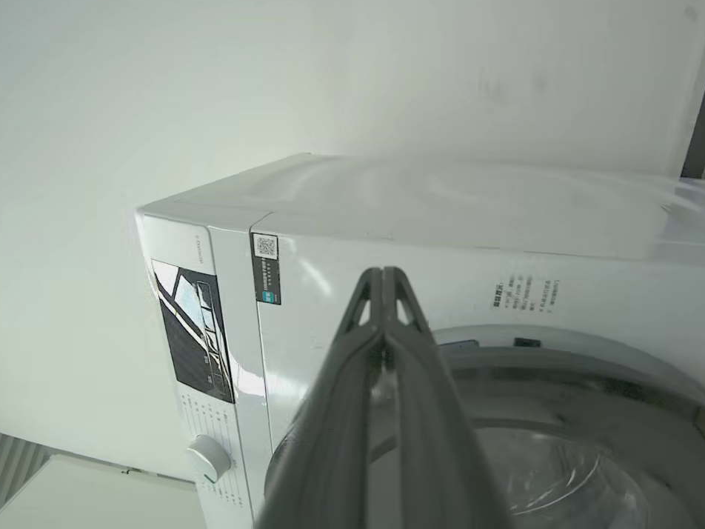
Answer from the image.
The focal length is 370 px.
the control knob physical width ... 5.2 cm
